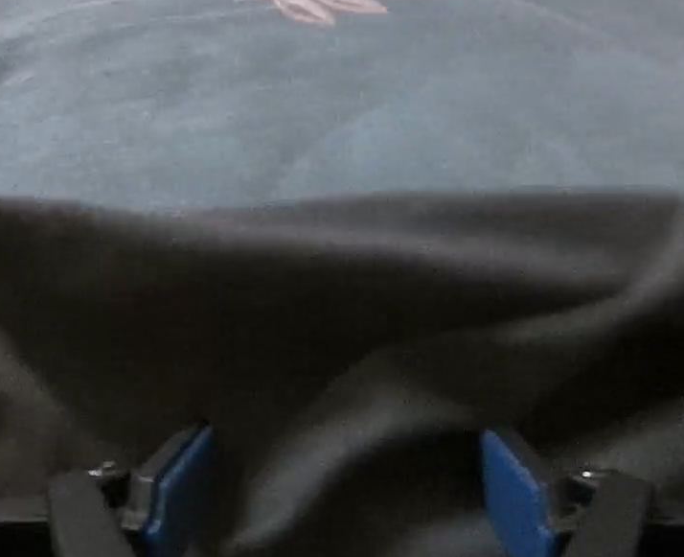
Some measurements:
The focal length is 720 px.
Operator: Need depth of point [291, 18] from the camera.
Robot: Around 12.3 inches.
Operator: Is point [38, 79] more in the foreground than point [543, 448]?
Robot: nope
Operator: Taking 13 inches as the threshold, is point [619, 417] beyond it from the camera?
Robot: nope
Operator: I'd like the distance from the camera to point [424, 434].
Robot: Depth: 5.7 inches.
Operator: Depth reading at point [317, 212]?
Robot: Roughly 7.4 inches.
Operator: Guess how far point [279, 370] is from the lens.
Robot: Its depth is about 6.4 inches.
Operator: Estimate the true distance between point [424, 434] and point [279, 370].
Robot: 1.5 inches
